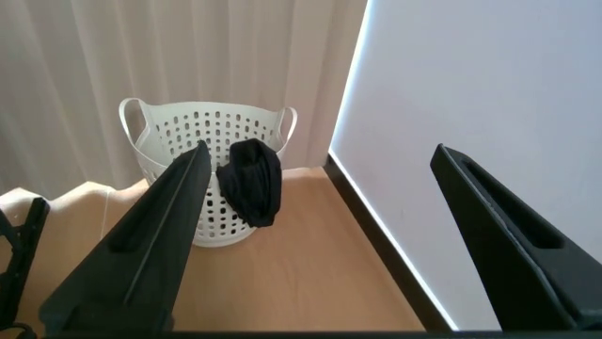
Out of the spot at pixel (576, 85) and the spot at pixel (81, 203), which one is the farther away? The spot at pixel (81, 203).
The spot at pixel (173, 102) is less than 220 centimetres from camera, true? Yes.
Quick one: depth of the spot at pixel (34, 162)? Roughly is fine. 89 centimetres.
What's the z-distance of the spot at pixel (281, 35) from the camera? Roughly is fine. 91 centimetres.
